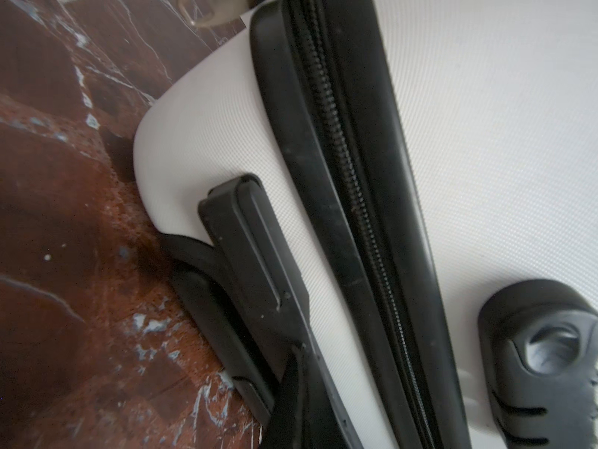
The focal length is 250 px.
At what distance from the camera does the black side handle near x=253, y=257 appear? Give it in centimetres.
About 8.4 cm from the camera.
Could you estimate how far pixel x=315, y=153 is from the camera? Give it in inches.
Depth: 3.1 in.
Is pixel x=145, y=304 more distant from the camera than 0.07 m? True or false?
True.
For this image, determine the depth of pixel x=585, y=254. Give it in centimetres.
7.0 cm or so.
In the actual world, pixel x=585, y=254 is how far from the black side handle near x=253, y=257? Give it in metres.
Around 0.098 m, point to point.
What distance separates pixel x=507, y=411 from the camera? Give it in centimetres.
Its depth is about 8.5 cm.
